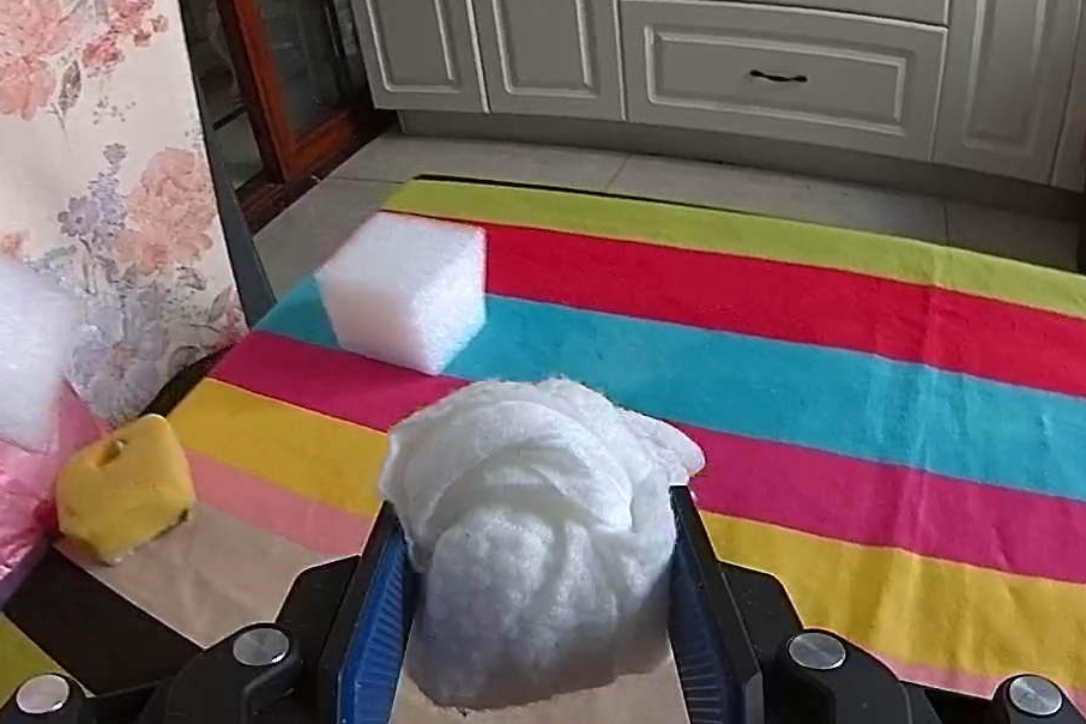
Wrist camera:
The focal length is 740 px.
Q: Which direction, right or left from the camera's perspective, does the yellow sponge travel if someone pushes it directly toward the white cotton wad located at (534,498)?
A: Right.
Q: In image coordinates where y increases downward, which object has the smaller y value: the yellow sponge or the white foam block located at (400,291)?
A: The white foam block.
Q: Turn the picture upside down. Is the white cotton wad now to the left or right of the yellow sponge?
A: Left.
Q: Zoomed in at the bottom of this image and scrolling up, which of the yellow sponge or the white foam block located at (400,291) comes into view first?
A: The yellow sponge.
